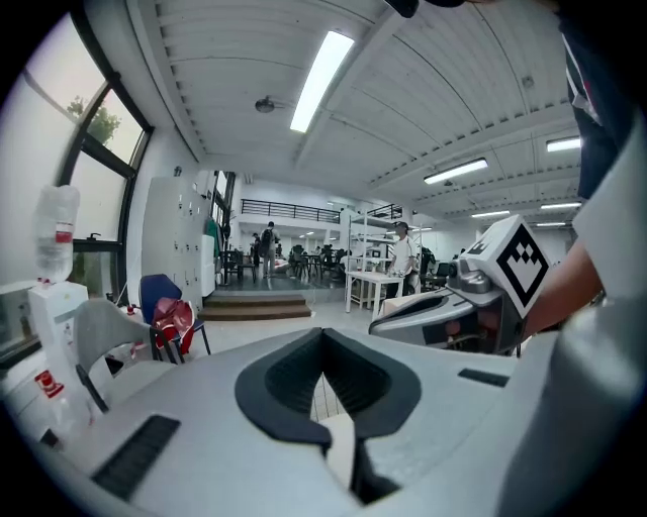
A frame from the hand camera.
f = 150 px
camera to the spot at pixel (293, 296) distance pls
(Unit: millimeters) 2873 mm
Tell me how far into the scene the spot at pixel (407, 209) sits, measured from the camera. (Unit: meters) 4.214 m
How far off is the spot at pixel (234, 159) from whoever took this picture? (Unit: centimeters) 240.0 cm
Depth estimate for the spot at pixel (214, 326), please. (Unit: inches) 68.6 in
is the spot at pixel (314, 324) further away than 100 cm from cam Yes
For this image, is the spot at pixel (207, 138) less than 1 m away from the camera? No
